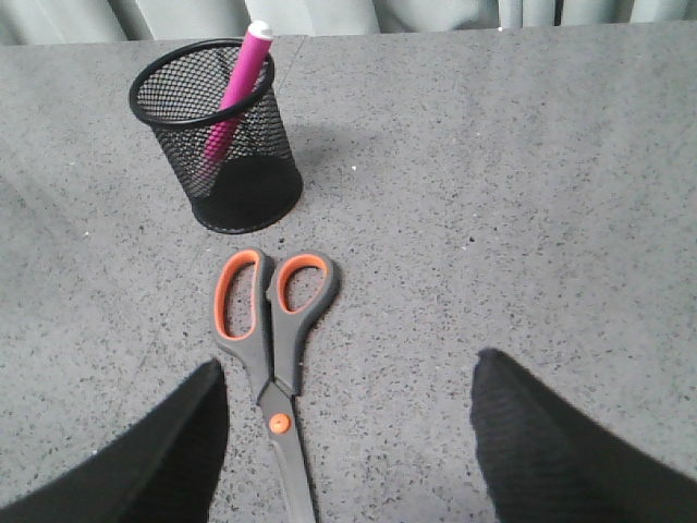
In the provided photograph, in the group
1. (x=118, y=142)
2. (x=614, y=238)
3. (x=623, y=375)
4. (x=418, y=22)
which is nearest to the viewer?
(x=623, y=375)

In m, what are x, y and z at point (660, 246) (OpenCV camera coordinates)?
(0.177, -0.002, 0.309)

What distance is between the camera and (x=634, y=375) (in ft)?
0.86

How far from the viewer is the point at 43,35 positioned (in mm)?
641

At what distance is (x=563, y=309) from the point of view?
292 millimetres

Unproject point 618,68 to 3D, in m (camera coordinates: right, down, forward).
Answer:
(0.210, -0.144, 0.426)

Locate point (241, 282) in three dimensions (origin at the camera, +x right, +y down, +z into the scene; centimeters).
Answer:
(-7.1, 2.1, 34.0)

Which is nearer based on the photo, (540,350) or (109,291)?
(540,350)

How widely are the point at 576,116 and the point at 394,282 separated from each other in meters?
0.20

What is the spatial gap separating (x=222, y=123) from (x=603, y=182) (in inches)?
9.55

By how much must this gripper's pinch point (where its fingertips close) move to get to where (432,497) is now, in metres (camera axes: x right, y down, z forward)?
(0.035, 0.079, 0.124)

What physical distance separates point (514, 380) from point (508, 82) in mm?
390

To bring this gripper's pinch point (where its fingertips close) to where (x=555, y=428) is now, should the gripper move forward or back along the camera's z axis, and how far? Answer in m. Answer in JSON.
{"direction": "back", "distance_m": 0.037}

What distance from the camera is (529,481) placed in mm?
85

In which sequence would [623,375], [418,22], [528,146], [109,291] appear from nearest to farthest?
1. [623,375]
2. [109,291]
3. [528,146]
4. [418,22]

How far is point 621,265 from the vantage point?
1.002 feet

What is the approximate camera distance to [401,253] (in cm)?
33.6

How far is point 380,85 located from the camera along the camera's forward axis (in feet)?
1.52

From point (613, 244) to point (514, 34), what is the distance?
0.831ft

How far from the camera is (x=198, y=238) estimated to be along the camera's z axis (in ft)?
1.23

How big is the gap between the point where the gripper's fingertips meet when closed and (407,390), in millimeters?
166

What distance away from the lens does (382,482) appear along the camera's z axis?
0.815ft

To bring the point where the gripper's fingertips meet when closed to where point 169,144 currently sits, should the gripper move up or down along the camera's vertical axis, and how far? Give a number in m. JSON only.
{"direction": "up", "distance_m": 0.093}

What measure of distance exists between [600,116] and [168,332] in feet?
1.10

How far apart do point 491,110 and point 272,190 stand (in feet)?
0.61

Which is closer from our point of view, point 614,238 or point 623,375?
point 623,375
